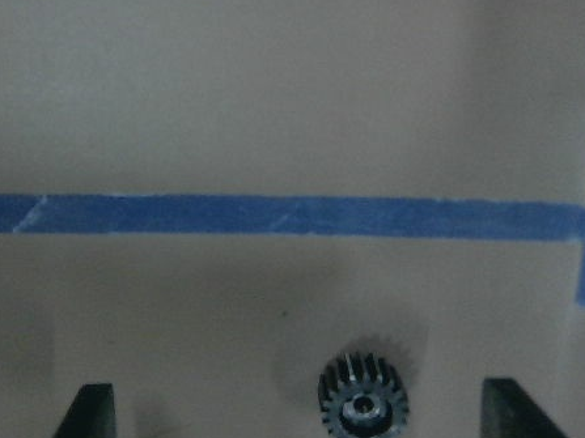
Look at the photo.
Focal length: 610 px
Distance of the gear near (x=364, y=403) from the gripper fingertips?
1.9 cm
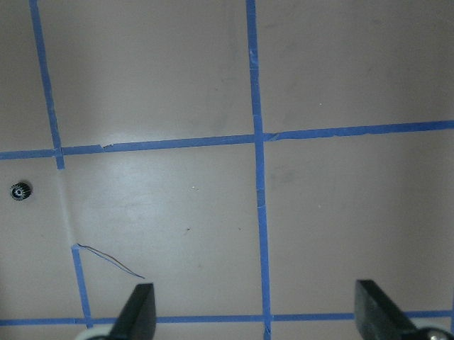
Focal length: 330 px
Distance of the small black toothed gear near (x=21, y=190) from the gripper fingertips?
37.2 cm
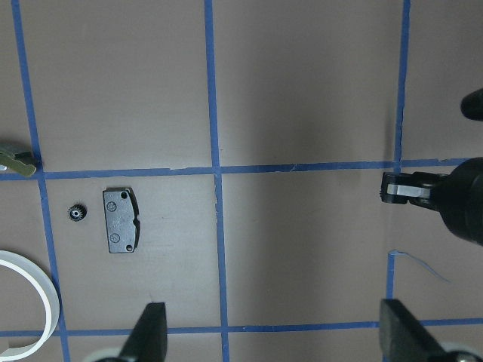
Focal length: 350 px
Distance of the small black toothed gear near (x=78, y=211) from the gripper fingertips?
39.2 cm
